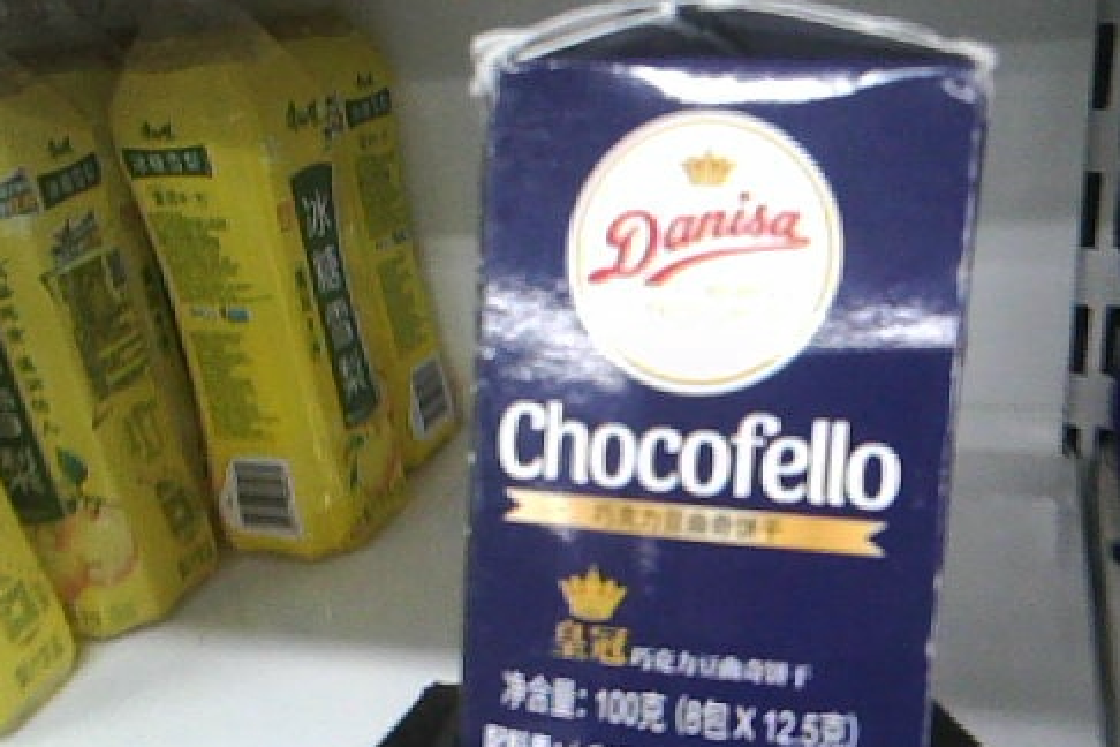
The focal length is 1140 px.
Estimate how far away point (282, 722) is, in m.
0.333
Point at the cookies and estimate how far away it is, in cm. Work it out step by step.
Position in the image: (699, 561)
Edge pixels: (468, 524), (942, 536)
Apparent size = √((942 − 468)² + (536 − 524)²) = 474 px
Physical size ≈ 4.0 cm
Distance = focal length × physical size ÷ apparent size = 1140 × 4.0 ÷ 474 = 9.6 cm
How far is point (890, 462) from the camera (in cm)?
8.9
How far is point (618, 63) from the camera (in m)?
0.091
